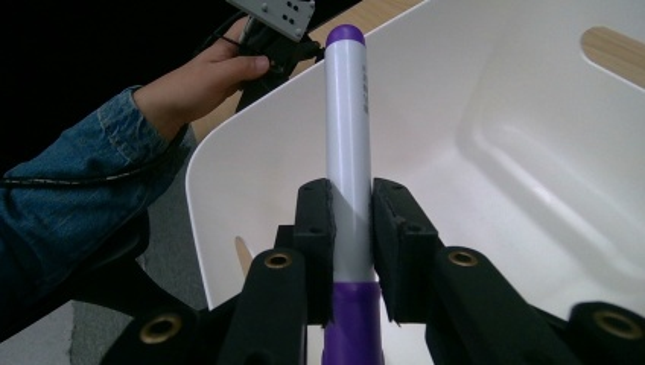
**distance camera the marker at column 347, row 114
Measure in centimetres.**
10.4

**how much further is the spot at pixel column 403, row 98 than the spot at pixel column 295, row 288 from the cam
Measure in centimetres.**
18.6

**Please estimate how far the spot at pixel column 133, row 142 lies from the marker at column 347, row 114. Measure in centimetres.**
29.9

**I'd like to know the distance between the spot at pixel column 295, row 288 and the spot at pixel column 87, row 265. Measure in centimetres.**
39.5

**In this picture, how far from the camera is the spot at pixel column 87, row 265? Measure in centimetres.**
35.7

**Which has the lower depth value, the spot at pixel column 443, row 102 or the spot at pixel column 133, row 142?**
spot at pixel column 443, row 102

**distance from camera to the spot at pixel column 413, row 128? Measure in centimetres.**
27.3

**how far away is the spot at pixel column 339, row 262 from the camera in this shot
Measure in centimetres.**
9.1

